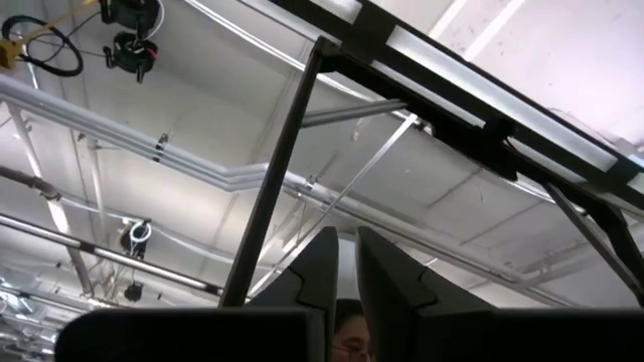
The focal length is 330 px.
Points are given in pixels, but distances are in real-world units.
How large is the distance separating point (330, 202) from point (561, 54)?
1713 millimetres

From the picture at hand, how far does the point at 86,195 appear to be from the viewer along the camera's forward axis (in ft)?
12.563

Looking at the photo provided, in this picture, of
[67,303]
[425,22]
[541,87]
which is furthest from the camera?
[67,303]

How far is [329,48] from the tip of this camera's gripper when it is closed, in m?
0.575

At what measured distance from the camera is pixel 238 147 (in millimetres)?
2811

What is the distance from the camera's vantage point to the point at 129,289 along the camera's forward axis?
18.093ft

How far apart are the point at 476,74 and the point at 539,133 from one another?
0.364m

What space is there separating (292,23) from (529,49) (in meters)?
1.343

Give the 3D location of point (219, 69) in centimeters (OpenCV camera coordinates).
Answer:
(-69.8, -79.1, 228.1)

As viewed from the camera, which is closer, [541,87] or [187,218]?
[541,87]

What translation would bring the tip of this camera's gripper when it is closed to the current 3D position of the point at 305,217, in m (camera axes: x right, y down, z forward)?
(-0.148, 0.317, 3.051)

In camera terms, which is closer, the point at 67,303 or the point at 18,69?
the point at 18,69

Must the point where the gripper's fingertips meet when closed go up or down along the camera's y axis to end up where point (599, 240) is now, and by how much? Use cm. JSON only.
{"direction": "down", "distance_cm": 11.3}

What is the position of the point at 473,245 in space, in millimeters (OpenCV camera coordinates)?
(1491, 611, 3156)

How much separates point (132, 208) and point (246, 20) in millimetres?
2925

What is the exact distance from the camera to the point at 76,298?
5868mm

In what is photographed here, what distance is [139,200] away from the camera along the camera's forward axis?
3738 mm

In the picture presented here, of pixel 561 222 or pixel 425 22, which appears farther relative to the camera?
pixel 561 222

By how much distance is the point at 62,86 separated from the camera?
2682 mm

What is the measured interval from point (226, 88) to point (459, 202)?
6.865 feet

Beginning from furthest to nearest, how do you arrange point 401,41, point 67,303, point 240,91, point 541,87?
point 67,303, point 240,91, point 541,87, point 401,41

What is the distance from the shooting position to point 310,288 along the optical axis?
2.58 inches

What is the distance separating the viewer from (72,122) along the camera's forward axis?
244.8 cm

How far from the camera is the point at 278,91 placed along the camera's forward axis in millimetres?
2316

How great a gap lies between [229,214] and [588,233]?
326.2 centimetres

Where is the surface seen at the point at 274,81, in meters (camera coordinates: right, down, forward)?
(-0.317, -0.703, 2.275)

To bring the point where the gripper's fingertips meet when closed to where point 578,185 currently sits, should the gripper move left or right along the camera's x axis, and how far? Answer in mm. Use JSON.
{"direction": "right", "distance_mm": 619}
